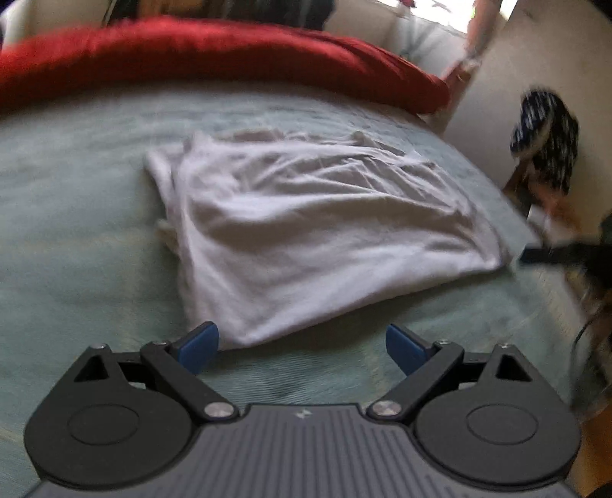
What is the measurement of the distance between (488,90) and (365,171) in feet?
5.427

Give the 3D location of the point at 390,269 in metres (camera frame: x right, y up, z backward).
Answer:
(0.071, -0.009, -0.225)

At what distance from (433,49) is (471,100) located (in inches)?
25.27

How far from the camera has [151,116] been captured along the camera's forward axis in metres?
0.309

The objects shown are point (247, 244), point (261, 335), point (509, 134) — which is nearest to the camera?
point (261, 335)

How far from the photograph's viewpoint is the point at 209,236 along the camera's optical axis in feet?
0.597

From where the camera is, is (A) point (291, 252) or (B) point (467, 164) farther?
(B) point (467, 164)

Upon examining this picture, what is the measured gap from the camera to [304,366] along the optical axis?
0.519 feet

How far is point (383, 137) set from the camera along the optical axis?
47.2cm

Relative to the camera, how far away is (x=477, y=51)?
47.58 inches

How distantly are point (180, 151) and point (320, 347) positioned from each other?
0.240m

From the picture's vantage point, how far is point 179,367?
0.263ft

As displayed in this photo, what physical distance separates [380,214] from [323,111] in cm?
29.4

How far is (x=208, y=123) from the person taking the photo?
327 mm

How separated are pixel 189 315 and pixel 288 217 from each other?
4.16 inches

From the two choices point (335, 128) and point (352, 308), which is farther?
point (335, 128)

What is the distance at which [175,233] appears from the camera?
0.183 m

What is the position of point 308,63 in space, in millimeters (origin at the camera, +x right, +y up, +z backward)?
(12, 441, -540)

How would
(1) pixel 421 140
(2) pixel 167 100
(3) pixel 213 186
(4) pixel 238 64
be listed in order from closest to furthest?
(3) pixel 213 186, (2) pixel 167 100, (4) pixel 238 64, (1) pixel 421 140

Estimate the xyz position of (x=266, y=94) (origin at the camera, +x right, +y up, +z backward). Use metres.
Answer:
(-0.065, 0.292, -0.449)

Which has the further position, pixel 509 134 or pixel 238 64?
pixel 509 134

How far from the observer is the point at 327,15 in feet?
4.671

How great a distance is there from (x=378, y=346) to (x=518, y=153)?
122.1 centimetres
